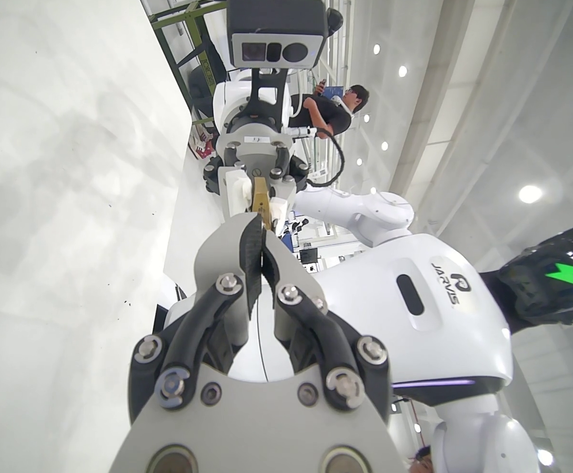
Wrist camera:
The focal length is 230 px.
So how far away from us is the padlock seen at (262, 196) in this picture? Its depth is about 5.5 inches.
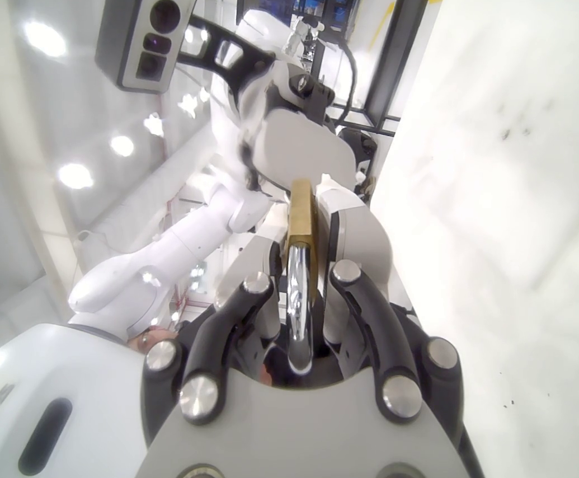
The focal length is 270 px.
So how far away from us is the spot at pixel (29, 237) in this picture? Its depth is about 135.5 inches.
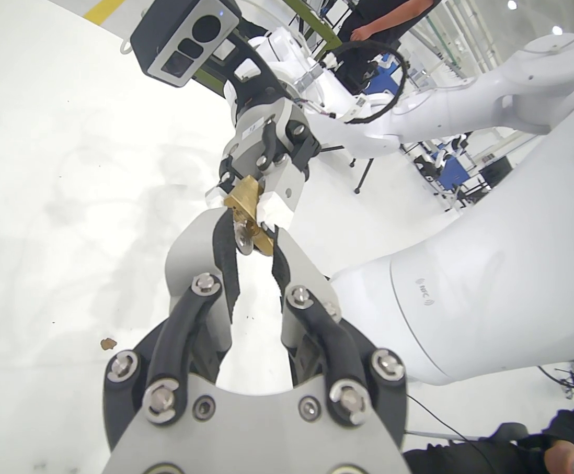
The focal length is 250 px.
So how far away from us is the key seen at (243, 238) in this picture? Its depth is about 5.8 inches.
